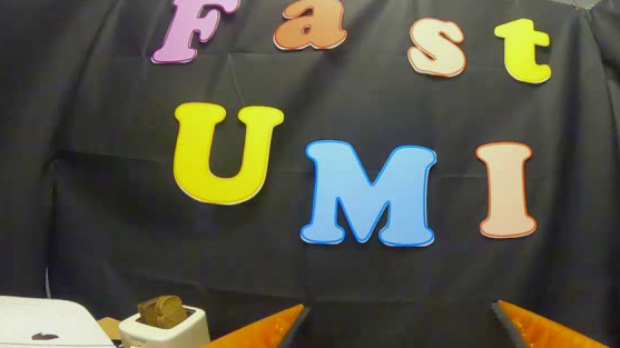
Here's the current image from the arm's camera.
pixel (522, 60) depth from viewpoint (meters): 0.933
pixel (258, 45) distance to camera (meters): 1.042
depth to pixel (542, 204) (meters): 0.822
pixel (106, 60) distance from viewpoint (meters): 1.023
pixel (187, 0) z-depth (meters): 1.061
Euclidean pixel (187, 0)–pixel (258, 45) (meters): 0.362
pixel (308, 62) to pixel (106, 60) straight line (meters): 0.716
